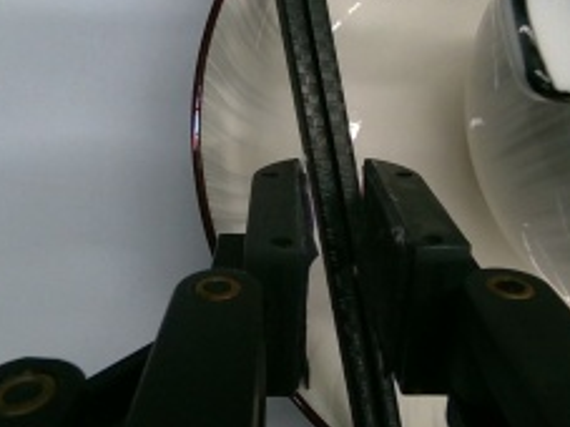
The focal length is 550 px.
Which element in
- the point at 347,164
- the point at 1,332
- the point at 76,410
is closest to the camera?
the point at 76,410

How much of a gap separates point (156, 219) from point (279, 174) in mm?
50

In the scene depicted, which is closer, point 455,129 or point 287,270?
point 287,270

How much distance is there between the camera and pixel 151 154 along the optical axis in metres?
0.143

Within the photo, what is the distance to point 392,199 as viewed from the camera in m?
0.090

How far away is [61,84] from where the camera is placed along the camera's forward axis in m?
0.140

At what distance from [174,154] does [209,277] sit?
7.6 cm

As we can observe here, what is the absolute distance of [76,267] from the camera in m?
0.132

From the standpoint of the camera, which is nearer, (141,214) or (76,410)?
(76,410)

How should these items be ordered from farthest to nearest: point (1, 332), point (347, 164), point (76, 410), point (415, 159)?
point (415, 159) > point (1, 332) > point (347, 164) > point (76, 410)

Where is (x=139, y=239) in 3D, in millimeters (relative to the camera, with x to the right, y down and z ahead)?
(-37, 7, 138)

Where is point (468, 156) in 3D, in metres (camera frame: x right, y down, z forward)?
(0.055, -0.017, 0.161)

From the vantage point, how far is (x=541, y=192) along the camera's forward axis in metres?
0.106

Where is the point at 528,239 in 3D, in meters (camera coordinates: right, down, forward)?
(0.055, 0.006, 0.121)

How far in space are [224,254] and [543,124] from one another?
2.46 inches

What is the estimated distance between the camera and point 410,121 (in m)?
0.159

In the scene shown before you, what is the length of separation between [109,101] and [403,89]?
8.3cm

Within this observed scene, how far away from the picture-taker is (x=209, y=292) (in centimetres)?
7.2

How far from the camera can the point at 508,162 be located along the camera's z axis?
0.112 meters

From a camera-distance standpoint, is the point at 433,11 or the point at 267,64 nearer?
the point at 267,64

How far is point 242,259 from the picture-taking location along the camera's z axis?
86 millimetres

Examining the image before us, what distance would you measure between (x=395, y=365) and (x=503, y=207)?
5.7 cm

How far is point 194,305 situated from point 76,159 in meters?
0.084
